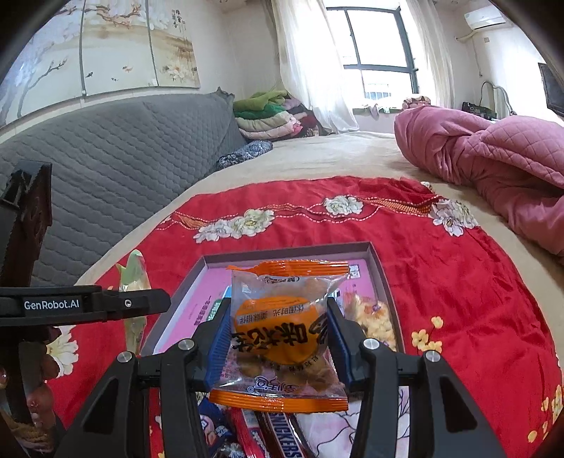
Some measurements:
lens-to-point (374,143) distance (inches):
41.4
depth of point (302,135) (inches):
67.9
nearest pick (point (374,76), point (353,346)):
point (353,346)
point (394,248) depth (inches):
12.9
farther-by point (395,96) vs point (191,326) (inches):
82.7
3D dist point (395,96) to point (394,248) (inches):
136.5
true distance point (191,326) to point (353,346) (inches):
10.4
